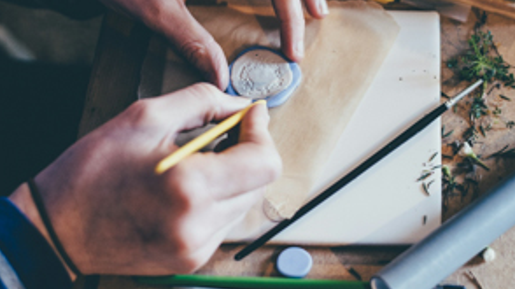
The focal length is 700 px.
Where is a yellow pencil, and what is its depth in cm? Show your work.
Position in the image: (204, 139)
Edge pixels: (156, 170), (263, 100)
Size in the image = sqrt((263 - 156)^2 + (170 - 100)^2) = 128 px
Real size: about 7.1 cm
Distance from the camera = focal length * real size / size in the image = 700 * 7.1 / 128 = 38.8 cm
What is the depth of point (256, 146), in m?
0.415
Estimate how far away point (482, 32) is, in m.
0.523
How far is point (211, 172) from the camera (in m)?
0.399
